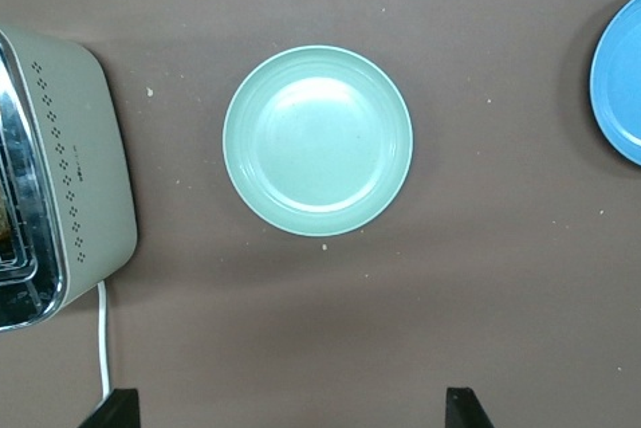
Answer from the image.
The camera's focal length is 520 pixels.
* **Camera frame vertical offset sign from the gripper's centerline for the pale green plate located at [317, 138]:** Up.
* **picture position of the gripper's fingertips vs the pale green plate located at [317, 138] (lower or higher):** Lower.
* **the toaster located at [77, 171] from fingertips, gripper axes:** Left: 20.7 cm, up: 6.5 cm, forward: 28.9 cm.
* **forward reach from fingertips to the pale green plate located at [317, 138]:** 40.7 cm.
